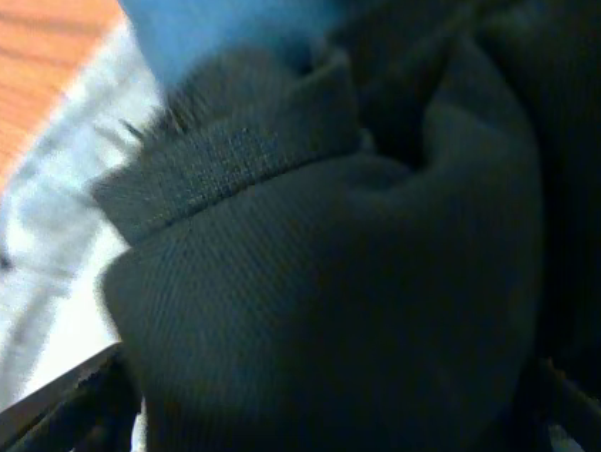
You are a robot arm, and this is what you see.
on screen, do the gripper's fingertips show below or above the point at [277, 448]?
above
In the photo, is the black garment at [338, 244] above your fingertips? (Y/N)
Y
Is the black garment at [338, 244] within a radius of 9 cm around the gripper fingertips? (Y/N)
Y
